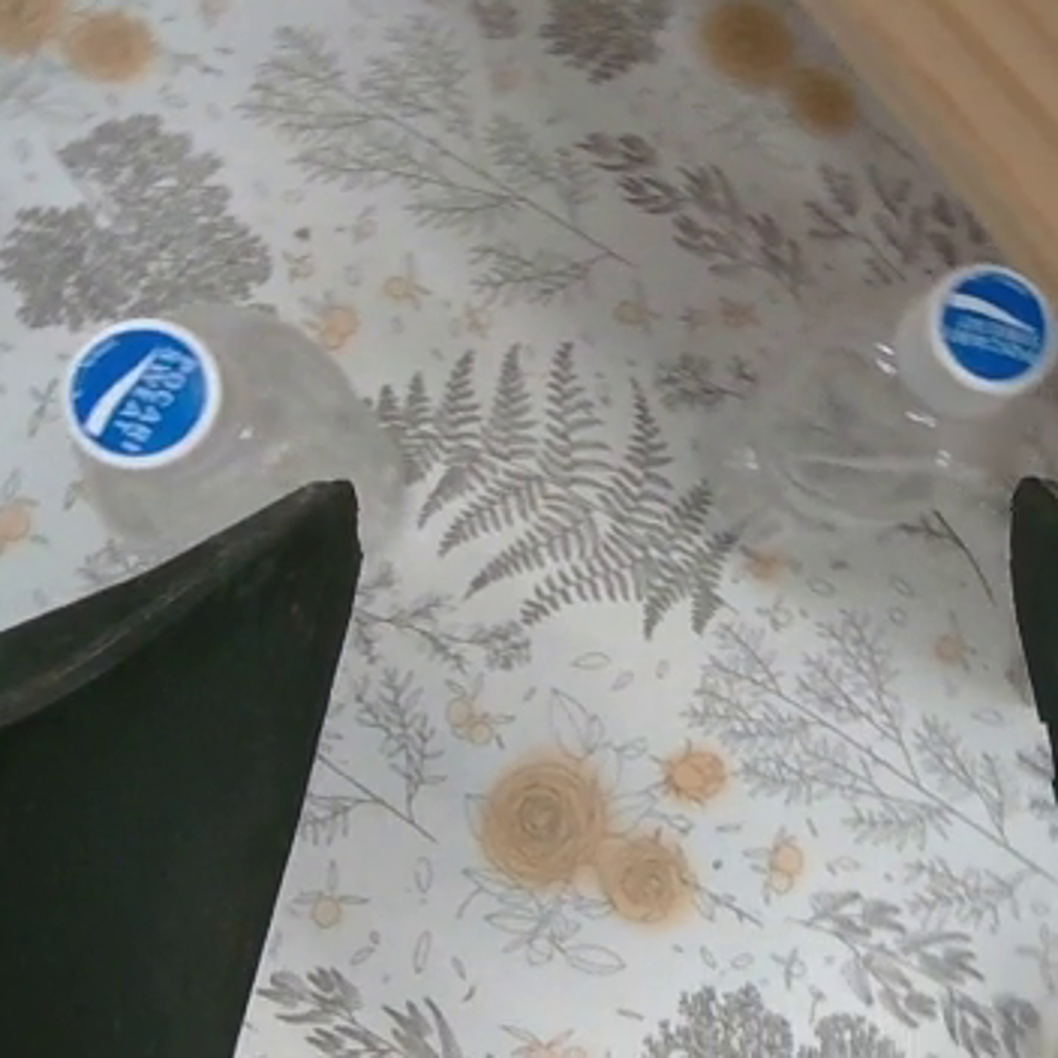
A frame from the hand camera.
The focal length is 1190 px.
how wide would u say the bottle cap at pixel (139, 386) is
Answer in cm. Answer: I'd say 2.8cm.
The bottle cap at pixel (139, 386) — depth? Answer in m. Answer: 0.221m from the camera.
